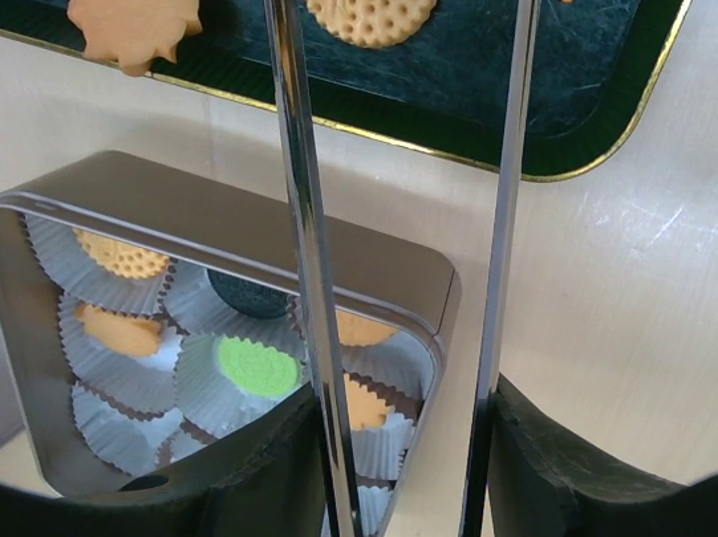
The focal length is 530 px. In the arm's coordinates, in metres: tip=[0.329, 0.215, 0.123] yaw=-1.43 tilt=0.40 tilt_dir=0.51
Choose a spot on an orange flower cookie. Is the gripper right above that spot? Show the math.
Orange flower cookie: pixel (130, 29)
Spot straight below the gripper: (437, 289)
Gap right in the image ≈ -0.103 m
Gap up in the image ≈ 0.090 m
Image right, in the arm's axes = (cos(yaw), sin(yaw)) = (cos(-1.43), sin(-1.43)) = (0.140, -0.990)
Image up, in the arm's axes = (-sin(yaw), cos(yaw)) = (0.990, 0.140)
Move = gap right × image right + gap up × image up = -0.103 × (0.140, -0.990) + 0.090 × (0.990, 0.140) = (0.075, 0.115) m
New position = tip + move = (0.329, 0.215) + (0.075, 0.115) = (0.404, 0.330) m
Length of the move = √(0.075² + 0.115²) = 0.137 m
Lined up (within 0.02 m)? 0.137 ≥ 0.02, so no
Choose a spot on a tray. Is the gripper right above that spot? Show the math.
Tray: pixel (429, 93)
Spot straight below the gripper: (437, 289)
Gap right in the image ≈ -0.006 m
Gap up in the image ≈ 0.067 m
Image right, in the arm's axes = (cos(yaw), sin(yaw)) = (cos(-1.43), sin(-1.43)) = (0.140, -0.990)
Image up, in the arm's axes = (-sin(yaw), cos(yaw)) = (0.990, 0.140)
Move = gap right × image right + gap up × image up = -0.006 × (0.140, -0.990) + 0.067 × (0.990, 0.140) = (0.065, 0.015) m
New position = tip + move = (0.329, 0.215) + (0.065, 0.015) = (0.394, 0.230) m
Length of the move = √(0.065² + 0.015²) = 0.067 m
Lined up (within 0.02 m)? 0.067 ≥ 0.02, so no
